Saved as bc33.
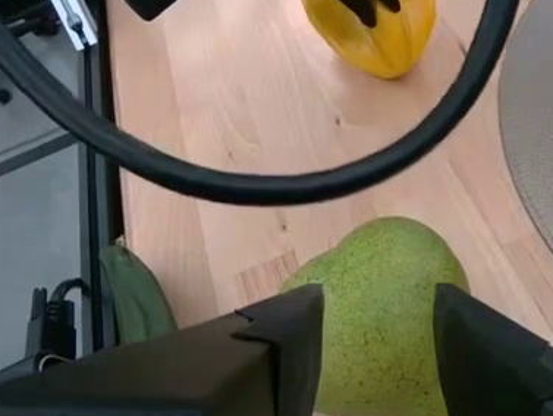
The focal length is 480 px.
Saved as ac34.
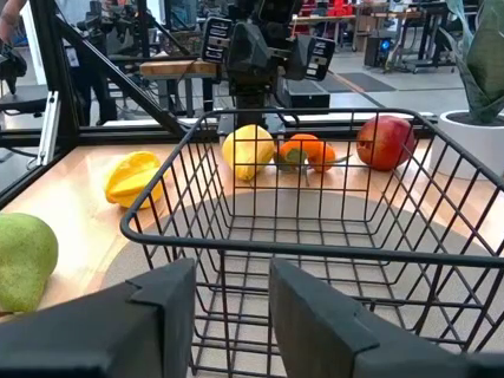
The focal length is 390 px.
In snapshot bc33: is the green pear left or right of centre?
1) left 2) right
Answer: 2) right
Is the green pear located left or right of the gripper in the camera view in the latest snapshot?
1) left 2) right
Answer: 1) left
